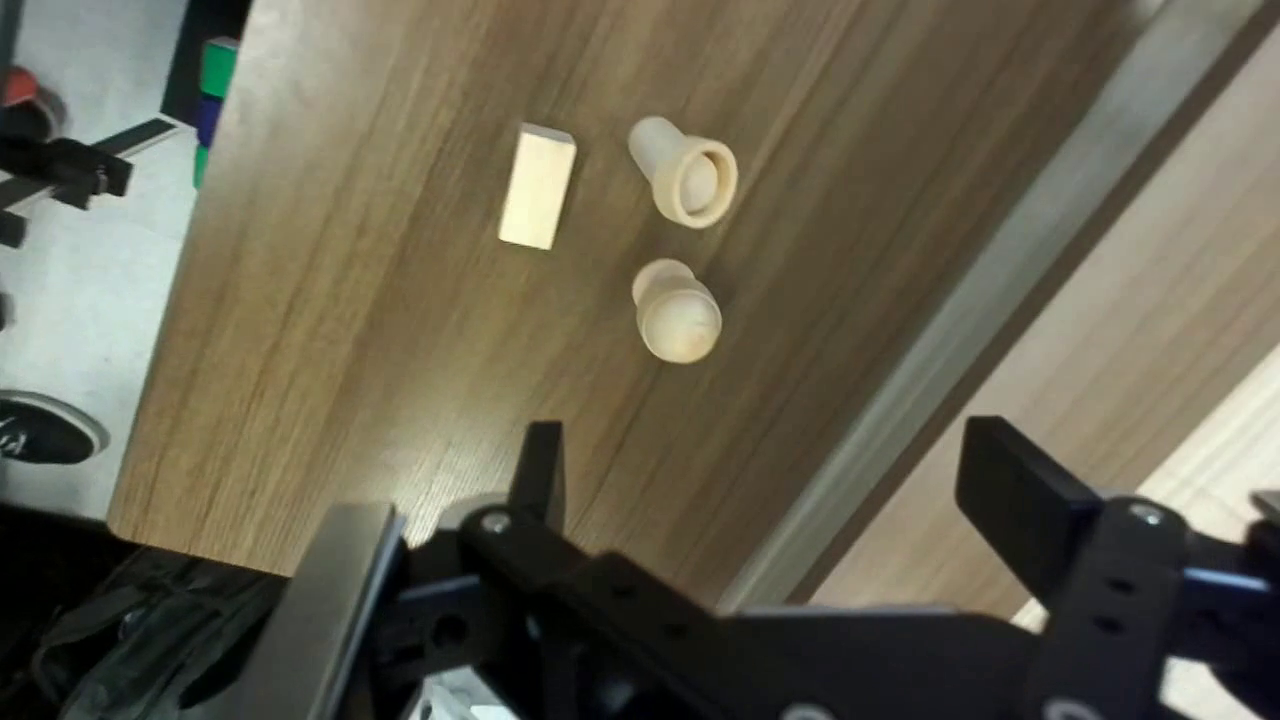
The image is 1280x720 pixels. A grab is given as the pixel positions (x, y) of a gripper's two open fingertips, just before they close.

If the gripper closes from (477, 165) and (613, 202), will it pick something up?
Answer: No

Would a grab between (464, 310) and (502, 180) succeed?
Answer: No

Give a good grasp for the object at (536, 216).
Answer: [[505, 115], [561, 239]]

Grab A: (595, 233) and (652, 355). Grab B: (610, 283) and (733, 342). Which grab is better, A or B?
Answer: B

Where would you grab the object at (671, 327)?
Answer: [[623, 335], [727, 287]]

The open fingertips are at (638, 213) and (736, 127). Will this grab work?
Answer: Yes

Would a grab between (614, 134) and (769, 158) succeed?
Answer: Yes

